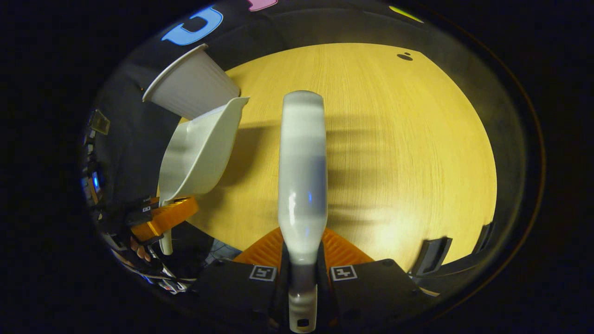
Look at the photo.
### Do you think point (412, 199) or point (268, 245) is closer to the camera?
point (268, 245)

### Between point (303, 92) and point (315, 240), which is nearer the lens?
point (315, 240)

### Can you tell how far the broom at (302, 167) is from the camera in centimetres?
10.1 cm

